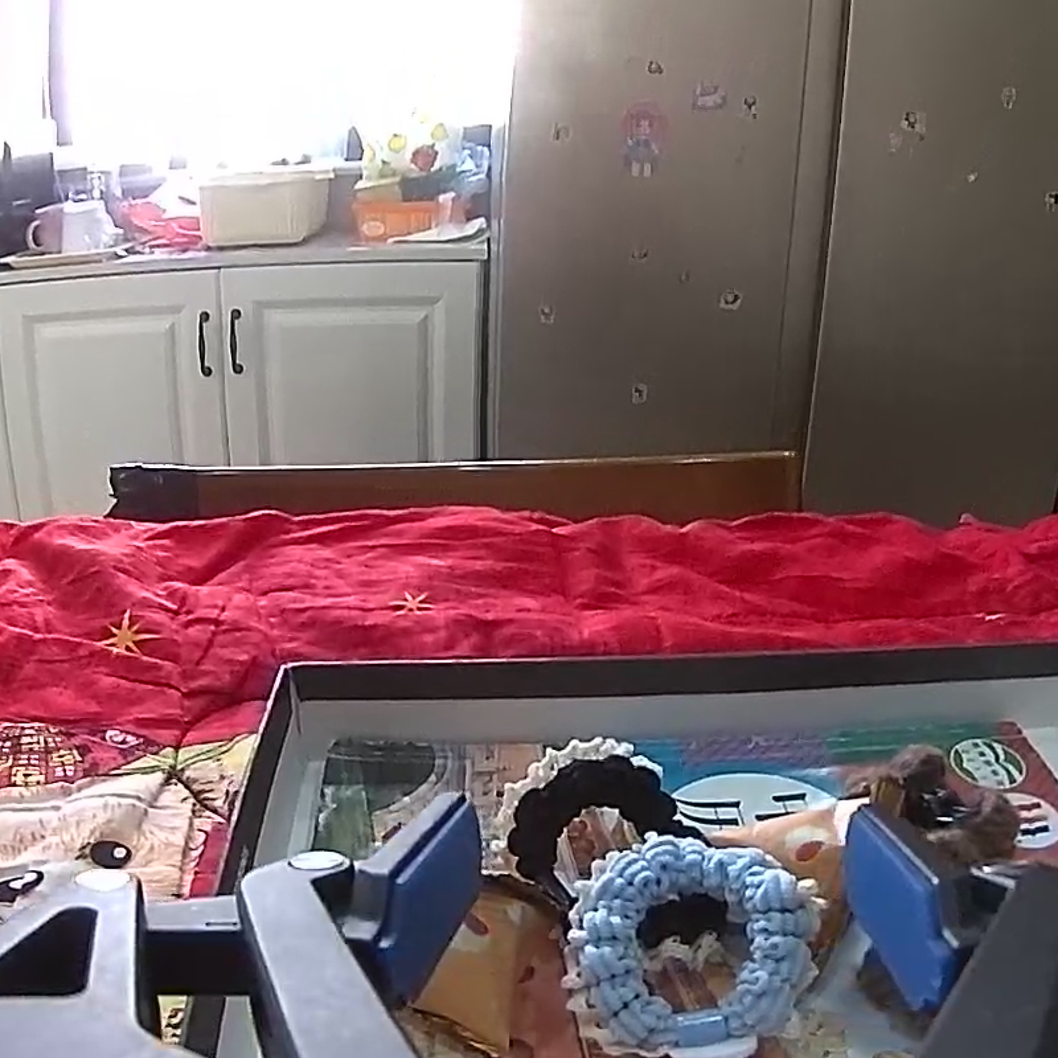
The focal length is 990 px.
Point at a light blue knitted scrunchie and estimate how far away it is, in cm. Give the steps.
Position in the image: (665, 869)
Opposite edges: (568, 934), (809, 958)
Apparent size = √((809 − 568)² + (958 − 934)²) = 242 px
Actual size ≈ 6.0 cm
Distance from the camera = focal length × actual size ÷ apparent size = 990 × 6.0 ÷ 242 = 24.5 cm
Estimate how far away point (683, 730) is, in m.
0.35
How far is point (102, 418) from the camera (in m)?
1.53
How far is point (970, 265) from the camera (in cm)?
136.1
